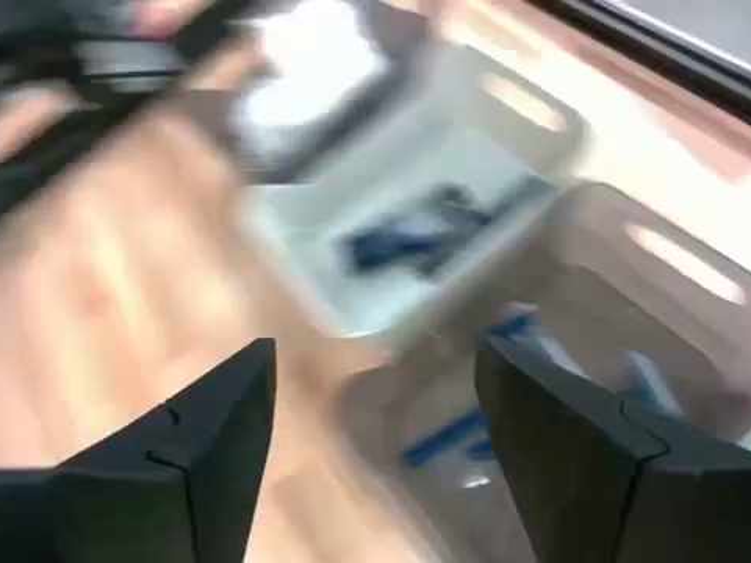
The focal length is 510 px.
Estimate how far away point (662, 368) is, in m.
0.29
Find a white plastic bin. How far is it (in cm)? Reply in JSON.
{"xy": [451, 138], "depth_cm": 38.9}
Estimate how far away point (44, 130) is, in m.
0.53
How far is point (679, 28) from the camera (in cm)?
36.0
